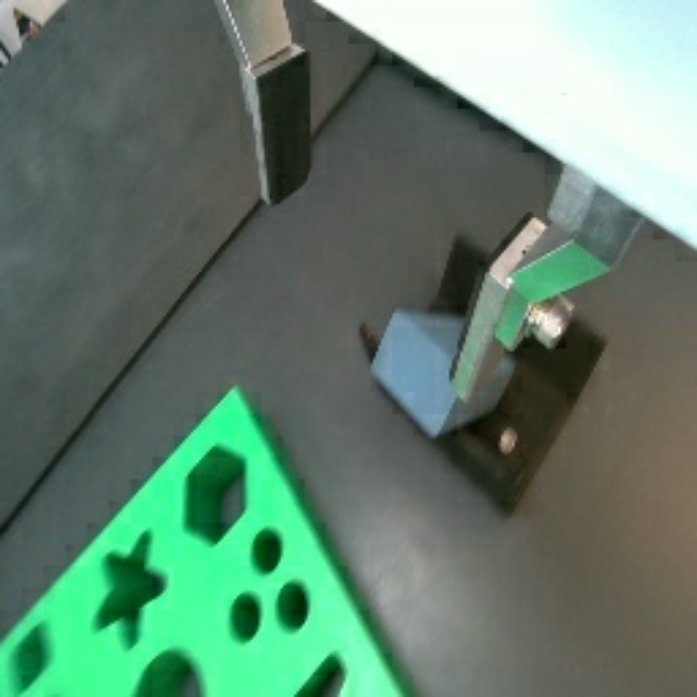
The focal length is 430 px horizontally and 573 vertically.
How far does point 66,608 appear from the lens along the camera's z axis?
0.301 meters

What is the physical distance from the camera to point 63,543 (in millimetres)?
380

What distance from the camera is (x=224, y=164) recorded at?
0.432 meters

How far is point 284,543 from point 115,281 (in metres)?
0.269

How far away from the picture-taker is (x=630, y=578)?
0.259 m

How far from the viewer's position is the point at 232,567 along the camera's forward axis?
0.278m

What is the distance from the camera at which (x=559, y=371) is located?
0.297 metres

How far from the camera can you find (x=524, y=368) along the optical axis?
0.313 metres

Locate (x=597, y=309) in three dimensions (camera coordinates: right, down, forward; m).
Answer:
(0.195, -0.024, 0.321)

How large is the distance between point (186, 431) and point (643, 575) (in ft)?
1.154

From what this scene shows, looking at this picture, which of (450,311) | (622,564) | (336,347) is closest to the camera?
(622,564)

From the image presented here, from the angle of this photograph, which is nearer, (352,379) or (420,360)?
(420,360)

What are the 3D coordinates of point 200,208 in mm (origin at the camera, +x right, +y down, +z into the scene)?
(-141, -109, 429)

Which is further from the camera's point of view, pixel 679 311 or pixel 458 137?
pixel 458 137

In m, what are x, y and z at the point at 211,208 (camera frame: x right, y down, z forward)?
(-0.131, -0.109, 0.433)

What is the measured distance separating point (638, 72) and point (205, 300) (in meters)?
0.411

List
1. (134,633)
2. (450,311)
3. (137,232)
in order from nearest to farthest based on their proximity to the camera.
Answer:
(134,633) < (450,311) < (137,232)

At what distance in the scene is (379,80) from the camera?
470 mm

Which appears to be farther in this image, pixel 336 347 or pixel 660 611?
pixel 336 347

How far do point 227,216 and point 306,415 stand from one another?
0.188 metres

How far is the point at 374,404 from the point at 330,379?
0.042 meters

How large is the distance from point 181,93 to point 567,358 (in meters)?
0.384

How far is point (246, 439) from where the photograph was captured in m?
0.307
